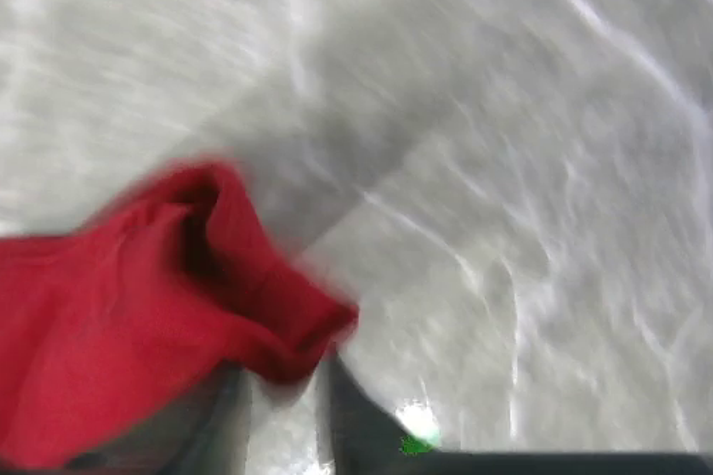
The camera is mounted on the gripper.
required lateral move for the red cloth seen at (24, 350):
left
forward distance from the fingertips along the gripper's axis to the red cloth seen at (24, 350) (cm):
10.0
